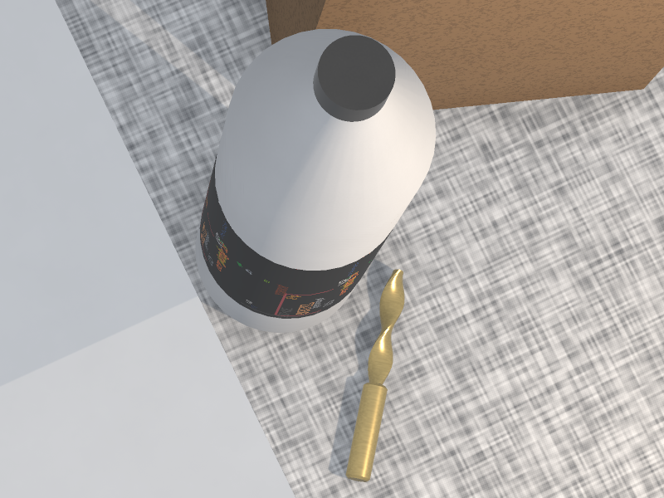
1. Quick one: the spot at x=554, y=92 nearer the lens than the spot at x=302, y=192?
(A) Yes (B) No
(B) No
2. Length of the straight line joining the spot at x=439, y=339 and the bottle at x=310, y=177?
(A) 0.182 m (B) 0.120 m (C) 0.079 m (D) 0.276 m
(D) 0.276 m
3. Say the depth of the bottle at x=310, y=177.
(A) 0.838 m (B) 0.465 m (C) 0.258 m
(A) 0.838 m
4. Can you tell how far the spot at x=439, y=339 is from the camera?
(A) 1.096 m (B) 2.225 m
(A) 1.096 m
